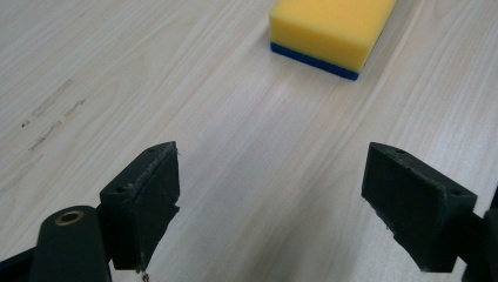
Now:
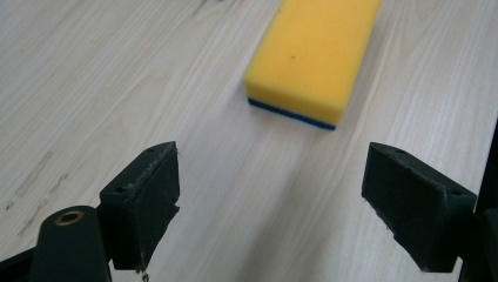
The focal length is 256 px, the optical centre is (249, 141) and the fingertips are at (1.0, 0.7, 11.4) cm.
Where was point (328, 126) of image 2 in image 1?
[350, 74]
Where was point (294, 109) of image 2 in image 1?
[316, 53]
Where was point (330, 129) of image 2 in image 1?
[351, 79]
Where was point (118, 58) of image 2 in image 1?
[147, 3]
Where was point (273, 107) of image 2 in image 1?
[295, 52]
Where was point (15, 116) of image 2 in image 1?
[43, 47]
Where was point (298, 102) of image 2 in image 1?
[322, 41]
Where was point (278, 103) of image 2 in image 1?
[301, 46]
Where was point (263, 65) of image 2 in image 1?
[290, 4]
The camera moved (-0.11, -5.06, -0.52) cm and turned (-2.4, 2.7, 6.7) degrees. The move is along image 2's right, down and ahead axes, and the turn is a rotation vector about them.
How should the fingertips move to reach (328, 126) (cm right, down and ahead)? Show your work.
Match in image 1: (350, 74)
Lens distortion: small
Without the rotation = (350, 74) rotated by (2.4, -2.7, -6.7) degrees = (328, 53)
Shift in y = 53 - 126 = -73 px
Pixels from centre = 53 - 141 = -88 px
Depth = (focal length * move down - pixels from centre * move ahead) / shift = (256 * (-5.06) - (-88) * (-0.52)) / (-73) = (-1295.36 - 45.76) / (-73) = -1341.12 / (-73) = 18.4 cm
Right of the camera = (x - centre x) * depth / focal length = (328 - 249) * 18.4 / 256 = 5.7 cm
Down from the camera = (y - centre y) * depth / focal length = (126 - 141) * 18.4 / 256 = -1.1 cm
From the fingertips = (right, down, depth) - fingertips = (5.7, -1.1, 18.4) - (1.0, 0.7, 11.4) = (4.7, -1.8, 7.0) cm
Between the fingers? no
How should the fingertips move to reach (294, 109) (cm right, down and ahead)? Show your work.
Match in image 1: (316, 53)
Lens distortion: small
Without the rotation = (316, 53) rotated by (2.4, -2.7, -6.7) degrees = (293, 35)
Shift in y = 35 - 109 = -74 px
Pixels from centre = 35 - 141 = -106 px
Depth = (focal length * move down - pixels from centre * move ahead) / shift = (256 * (-5.06) - (-106) * (-0.52)) / (-74) = (-1295.36 - 55.12) / (-74) = -1350.48 / (-74) = 18.2 cm
Right of the camera = (x - centre x) * depth / focal length = (294 - 249) * 18.2 / 256 = 3.2 cm
Down from the camera = (y - centre y) * depth / focal length = (109 - 141) * 18.2 / 256 = -2.3 cm
From the fingertips = (right, down, depth) - fingertips = (3.2, -2.3, 18.2) - (1.0, 0.7, 11.4) = (2.2, -3.0, 6.8) cm
Between the fingers? no
